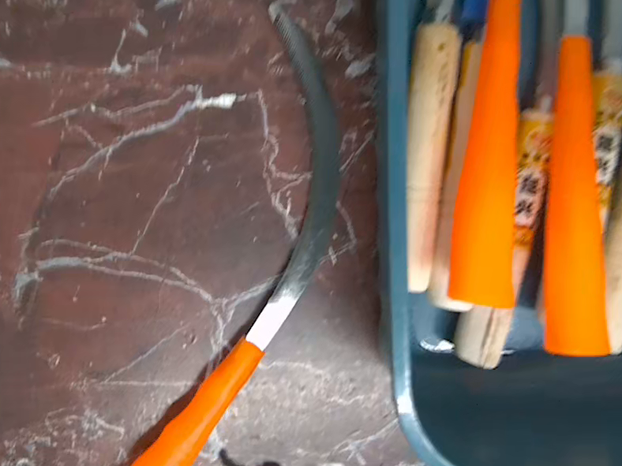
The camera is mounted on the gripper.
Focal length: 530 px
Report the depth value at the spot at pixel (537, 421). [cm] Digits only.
29.7
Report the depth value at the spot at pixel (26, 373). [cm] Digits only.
27.3
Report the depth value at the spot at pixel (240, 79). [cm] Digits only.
27.4
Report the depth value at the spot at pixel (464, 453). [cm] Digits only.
25.9
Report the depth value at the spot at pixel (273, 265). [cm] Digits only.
29.2
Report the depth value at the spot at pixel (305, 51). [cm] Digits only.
27.9
